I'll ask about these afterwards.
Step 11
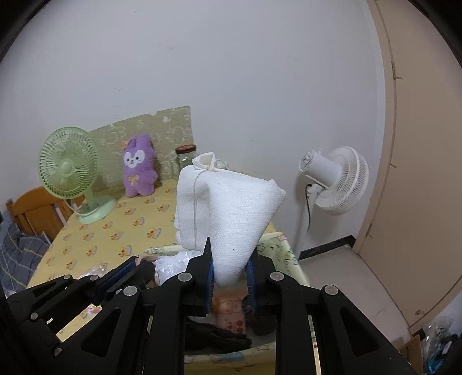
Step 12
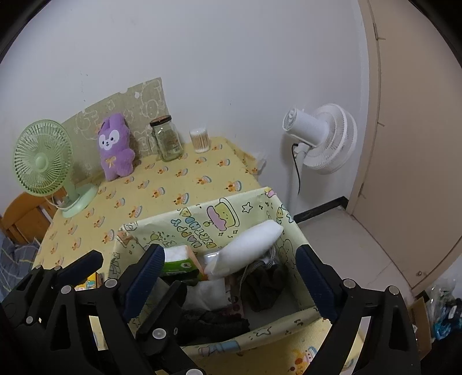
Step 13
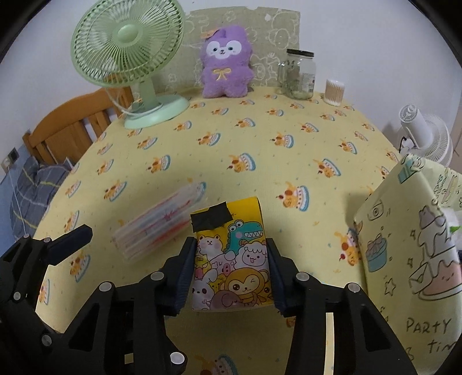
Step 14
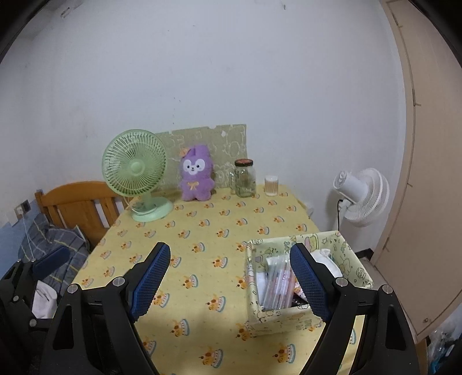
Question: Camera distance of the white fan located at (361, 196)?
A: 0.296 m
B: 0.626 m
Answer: B

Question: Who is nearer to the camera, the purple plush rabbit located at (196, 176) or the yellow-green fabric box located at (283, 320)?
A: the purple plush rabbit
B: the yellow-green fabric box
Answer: B

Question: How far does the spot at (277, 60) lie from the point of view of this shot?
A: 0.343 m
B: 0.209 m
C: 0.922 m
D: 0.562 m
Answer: D

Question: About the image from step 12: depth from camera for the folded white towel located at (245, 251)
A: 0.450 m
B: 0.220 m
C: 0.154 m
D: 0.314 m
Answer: C

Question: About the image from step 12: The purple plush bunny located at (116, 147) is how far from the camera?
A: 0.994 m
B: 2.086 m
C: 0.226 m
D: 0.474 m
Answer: D

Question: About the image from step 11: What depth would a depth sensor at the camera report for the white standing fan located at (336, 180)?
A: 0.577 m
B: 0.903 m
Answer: A

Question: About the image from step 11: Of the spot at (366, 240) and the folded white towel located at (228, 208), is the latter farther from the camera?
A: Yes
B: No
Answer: B

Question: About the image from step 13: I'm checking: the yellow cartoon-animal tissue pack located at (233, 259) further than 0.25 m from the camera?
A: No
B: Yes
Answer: A

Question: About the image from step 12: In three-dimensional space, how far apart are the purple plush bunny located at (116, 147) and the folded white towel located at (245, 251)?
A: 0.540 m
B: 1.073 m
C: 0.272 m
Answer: A

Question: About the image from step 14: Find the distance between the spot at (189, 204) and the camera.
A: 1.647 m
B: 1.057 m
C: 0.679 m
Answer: C

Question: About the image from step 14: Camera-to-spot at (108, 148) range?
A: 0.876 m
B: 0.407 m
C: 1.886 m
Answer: B

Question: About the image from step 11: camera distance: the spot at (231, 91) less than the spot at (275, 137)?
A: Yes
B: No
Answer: A

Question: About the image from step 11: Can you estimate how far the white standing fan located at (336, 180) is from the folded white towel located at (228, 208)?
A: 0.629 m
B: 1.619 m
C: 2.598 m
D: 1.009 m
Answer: A

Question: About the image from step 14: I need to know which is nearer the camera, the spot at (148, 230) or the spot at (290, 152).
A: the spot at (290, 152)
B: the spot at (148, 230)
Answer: B

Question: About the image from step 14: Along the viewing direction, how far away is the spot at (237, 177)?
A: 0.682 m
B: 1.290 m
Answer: A

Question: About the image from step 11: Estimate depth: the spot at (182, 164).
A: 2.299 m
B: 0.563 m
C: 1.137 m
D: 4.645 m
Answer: B

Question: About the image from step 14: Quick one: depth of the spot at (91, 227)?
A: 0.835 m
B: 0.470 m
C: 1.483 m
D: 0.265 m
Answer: A

